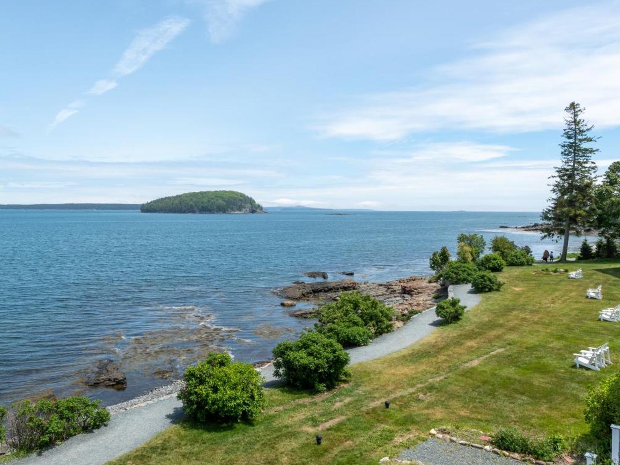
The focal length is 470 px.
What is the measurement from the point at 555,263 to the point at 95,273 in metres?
50.4

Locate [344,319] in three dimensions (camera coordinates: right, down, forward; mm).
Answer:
(1815, 4819, 26487)

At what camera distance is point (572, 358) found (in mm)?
20343

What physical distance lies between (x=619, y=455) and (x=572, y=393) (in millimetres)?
7632

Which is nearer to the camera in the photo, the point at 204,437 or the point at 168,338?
the point at 204,437

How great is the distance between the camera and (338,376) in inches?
748

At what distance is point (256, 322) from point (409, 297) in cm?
1347

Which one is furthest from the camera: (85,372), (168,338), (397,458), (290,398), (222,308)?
(222,308)

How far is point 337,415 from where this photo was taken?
15867 millimetres

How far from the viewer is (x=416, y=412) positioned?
15781mm

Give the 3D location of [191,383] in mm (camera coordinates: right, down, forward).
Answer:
(-4142, 5224, 16012)

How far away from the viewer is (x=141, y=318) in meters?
34.5

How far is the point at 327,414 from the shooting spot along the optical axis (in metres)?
16.0

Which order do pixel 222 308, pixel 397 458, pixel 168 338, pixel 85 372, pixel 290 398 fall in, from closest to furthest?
pixel 397 458
pixel 290 398
pixel 85 372
pixel 168 338
pixel 222 308

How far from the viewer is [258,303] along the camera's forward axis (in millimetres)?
41071

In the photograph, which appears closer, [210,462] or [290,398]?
[210,462]

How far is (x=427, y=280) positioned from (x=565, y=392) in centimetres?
3081

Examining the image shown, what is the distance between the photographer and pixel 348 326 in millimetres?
25232

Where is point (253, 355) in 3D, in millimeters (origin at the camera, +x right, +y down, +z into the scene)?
(-3323, 7052, 26792)

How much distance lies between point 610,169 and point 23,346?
70.7 metres

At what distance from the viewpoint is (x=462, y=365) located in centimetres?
2028

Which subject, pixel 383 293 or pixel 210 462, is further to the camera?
pixel 383 293

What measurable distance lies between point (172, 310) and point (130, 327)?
224 inches
